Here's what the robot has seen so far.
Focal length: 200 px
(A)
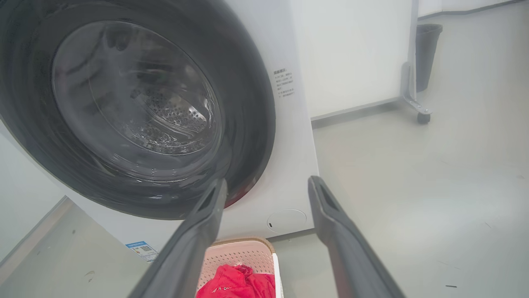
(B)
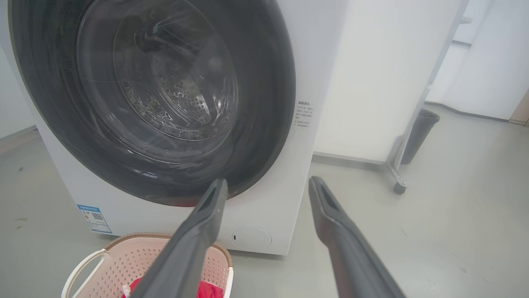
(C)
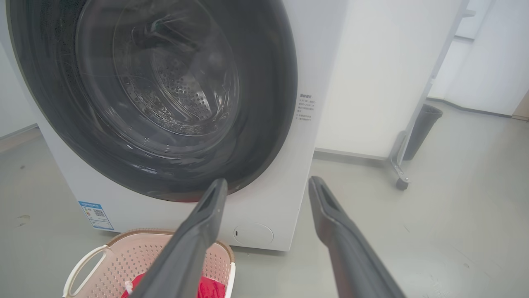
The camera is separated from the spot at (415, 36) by 27.7in.
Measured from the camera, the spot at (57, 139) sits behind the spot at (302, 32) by 4.1in.
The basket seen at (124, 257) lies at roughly 18.3in from the camera.
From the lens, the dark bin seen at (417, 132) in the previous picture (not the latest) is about 39.7in away.
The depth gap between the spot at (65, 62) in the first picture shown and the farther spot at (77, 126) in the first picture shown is 2.9in.
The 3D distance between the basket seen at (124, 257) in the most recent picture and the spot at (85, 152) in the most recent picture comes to 10.0in.
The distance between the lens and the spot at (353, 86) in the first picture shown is 34.5in.
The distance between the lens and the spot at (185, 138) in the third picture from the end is 17.5in.
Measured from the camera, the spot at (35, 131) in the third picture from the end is 12.4in away.
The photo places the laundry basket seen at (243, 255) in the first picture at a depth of 19.7in.
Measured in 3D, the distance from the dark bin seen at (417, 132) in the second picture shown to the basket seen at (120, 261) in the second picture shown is 50.7in.
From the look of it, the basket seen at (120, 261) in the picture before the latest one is 18.2in from the camera.
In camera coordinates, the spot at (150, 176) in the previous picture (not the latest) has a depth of 17.4in.
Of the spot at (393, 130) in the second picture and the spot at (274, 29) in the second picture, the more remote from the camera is the spot at (393, 130) in the second picture.
